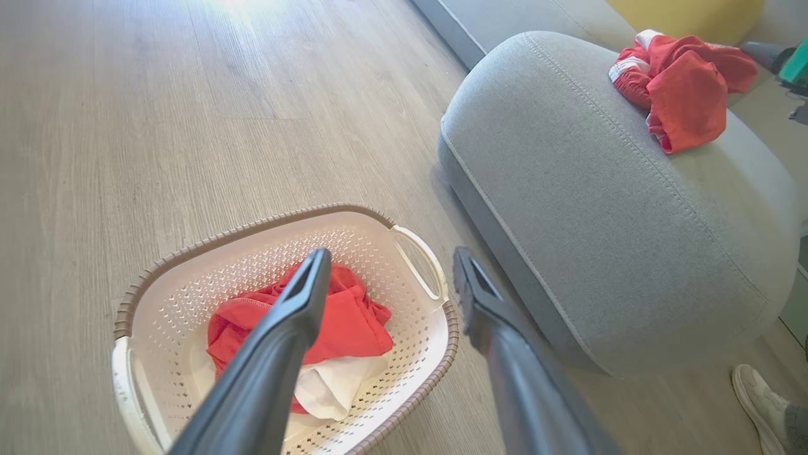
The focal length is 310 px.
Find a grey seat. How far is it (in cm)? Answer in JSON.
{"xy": [641, 237], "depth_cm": 38.7}
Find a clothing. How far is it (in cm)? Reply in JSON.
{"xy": [674, 74], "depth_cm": 37.4}
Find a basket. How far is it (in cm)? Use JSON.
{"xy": [237, 261], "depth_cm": 33.0}
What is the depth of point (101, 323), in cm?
34.5
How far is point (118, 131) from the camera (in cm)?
47.9
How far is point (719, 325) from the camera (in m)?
0.348
